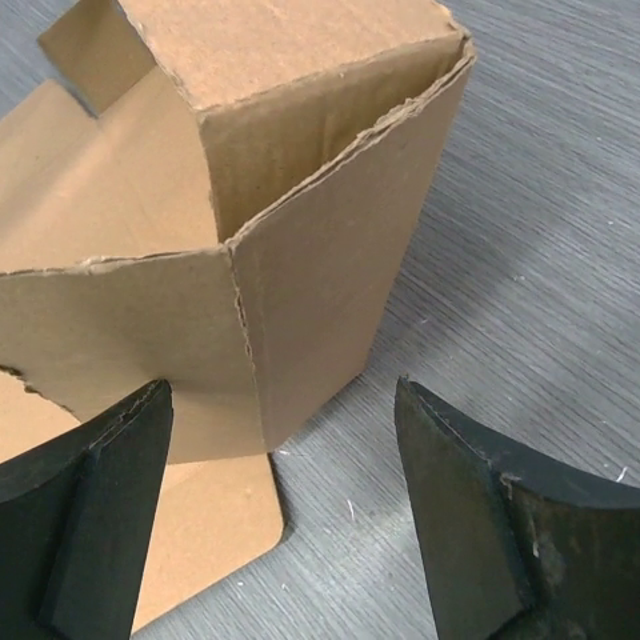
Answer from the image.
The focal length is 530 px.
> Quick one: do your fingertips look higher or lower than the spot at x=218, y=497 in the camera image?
Higher.
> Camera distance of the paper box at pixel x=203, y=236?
About 31.1 centimetres.
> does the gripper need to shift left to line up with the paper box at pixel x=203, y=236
Yes
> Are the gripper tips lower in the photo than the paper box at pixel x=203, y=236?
Yes.
